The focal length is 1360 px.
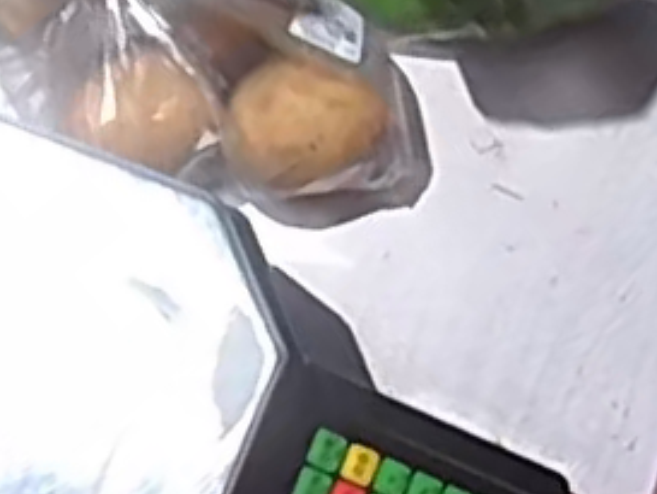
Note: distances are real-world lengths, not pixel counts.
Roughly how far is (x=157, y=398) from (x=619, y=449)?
0.261m

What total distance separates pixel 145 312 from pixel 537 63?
0.284 m

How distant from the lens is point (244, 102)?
2.212ft

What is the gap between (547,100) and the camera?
720 millimetres

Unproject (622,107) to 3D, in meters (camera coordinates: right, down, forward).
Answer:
(0.157, -0.075, 0.723)

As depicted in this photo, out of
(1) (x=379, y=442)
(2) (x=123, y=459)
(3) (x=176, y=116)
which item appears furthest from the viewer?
(3) (x=176, y=116)

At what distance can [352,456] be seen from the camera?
1.924 feet

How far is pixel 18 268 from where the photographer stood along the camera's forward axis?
21.60 inches

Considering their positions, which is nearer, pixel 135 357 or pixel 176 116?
pixel 135 357

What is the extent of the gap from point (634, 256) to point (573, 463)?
10.9 centimetres

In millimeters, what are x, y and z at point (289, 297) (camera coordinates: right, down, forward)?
(-20, 26, 699)

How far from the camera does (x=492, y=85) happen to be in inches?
28.17

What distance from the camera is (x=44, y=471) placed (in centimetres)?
53.3

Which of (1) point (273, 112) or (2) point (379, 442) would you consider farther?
(1) point (273, 112)

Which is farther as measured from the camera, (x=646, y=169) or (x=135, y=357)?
(x=646, y=169)

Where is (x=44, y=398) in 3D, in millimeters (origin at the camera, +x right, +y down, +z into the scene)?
(-111, 59, 538)

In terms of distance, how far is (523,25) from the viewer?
68.4cm

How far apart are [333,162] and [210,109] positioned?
0.065 metres

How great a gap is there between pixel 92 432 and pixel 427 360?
0.215 m

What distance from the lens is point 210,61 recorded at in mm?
641

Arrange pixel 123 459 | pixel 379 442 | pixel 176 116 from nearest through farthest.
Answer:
pixel 123 459, pixel 379 442, pixel 176 116

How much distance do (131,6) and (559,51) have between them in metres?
0.230

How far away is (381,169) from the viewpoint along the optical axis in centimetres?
67.7
